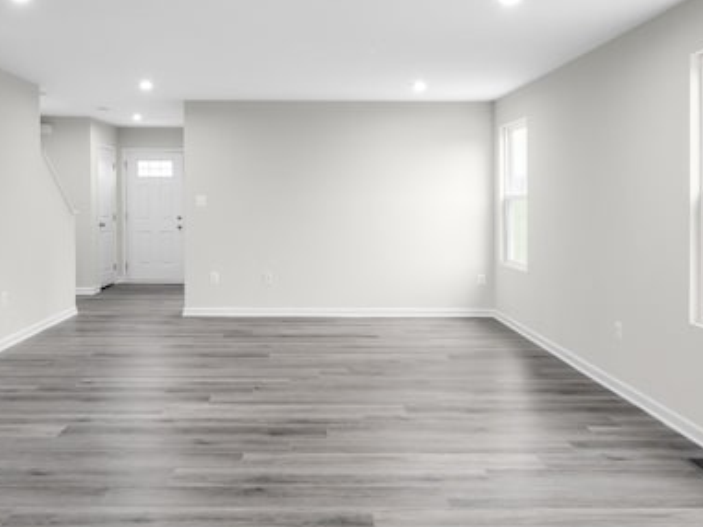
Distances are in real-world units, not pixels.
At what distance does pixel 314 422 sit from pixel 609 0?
9.36 ft

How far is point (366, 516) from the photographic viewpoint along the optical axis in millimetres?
3120

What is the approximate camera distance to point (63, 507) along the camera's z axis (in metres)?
3.16

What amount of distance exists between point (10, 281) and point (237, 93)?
289cm

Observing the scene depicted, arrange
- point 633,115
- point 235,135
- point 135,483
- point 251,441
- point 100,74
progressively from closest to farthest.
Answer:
point 135,483, point 251,441, point 633,115, point 100,74, point 235,135

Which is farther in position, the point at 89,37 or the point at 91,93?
the point at 91,93

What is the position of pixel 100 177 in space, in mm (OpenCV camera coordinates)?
(-3533, -1206, 11089)

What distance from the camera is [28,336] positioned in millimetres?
7206

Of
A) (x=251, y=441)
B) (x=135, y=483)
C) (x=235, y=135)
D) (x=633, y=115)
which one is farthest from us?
(x=235, y=135)

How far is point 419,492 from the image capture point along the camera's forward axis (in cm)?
340

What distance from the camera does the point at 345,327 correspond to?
26.7 ft

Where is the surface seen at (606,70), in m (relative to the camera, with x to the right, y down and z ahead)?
(1.76, -1.34, 5.66)

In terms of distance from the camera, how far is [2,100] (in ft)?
21.8

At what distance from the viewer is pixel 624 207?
5.33 m

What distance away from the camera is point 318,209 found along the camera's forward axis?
28.9 ft

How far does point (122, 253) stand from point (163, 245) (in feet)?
2.08

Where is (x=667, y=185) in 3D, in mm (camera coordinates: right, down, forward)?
(1815, -451, 4710)

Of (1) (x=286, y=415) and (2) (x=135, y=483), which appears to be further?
(1) (x=286, y=415)

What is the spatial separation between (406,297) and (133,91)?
366 cm

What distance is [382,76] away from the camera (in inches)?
278

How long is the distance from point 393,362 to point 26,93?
416 cm

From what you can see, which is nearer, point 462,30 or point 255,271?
point 462,30

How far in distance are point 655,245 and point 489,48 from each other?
1.95 m
